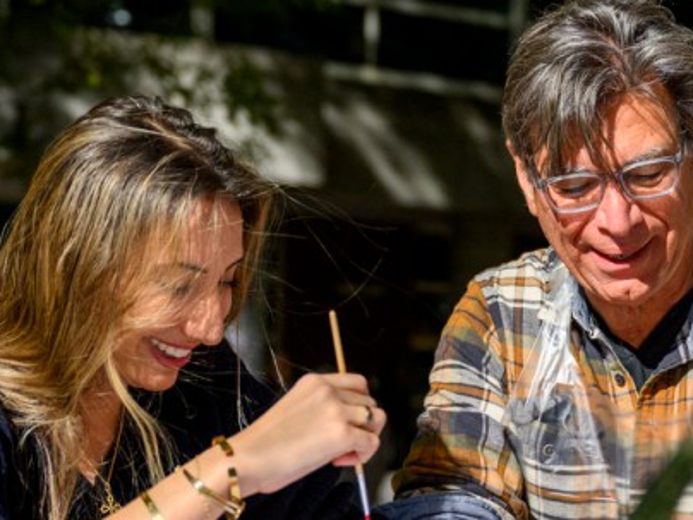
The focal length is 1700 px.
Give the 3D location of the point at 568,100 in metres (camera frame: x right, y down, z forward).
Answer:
(0.32, -0.23, 2.47)

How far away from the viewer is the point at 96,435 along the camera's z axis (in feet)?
7.93

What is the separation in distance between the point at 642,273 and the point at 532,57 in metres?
0.37

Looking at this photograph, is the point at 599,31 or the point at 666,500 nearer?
the point at 666,500

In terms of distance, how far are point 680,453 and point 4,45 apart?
9.22 meters

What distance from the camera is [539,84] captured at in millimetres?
2505

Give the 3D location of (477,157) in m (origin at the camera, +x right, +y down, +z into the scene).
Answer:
(1.29, -1.01, 16.67)

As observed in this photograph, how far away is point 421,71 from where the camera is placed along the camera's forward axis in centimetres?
1684

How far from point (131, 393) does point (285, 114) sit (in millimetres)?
10793

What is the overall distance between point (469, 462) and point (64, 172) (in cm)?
77

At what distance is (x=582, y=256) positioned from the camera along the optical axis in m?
2.59

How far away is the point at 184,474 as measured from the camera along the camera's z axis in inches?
68.5

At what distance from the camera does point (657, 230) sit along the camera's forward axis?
8.32 ft

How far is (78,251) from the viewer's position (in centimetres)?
230

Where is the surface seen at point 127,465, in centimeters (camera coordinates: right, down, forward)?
(-31, 29, 245)

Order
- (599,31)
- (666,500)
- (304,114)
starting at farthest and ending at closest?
1. (304,114)
2. (599,31)
3. (666,500)

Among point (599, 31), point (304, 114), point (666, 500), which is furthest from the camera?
point (304, 114)

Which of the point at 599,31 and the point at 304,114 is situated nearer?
the point at 599,31

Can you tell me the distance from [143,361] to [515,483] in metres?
0.65

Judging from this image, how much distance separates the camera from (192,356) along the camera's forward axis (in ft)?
8.58

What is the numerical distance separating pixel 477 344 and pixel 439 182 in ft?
45.2

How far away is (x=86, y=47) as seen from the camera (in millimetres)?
10411
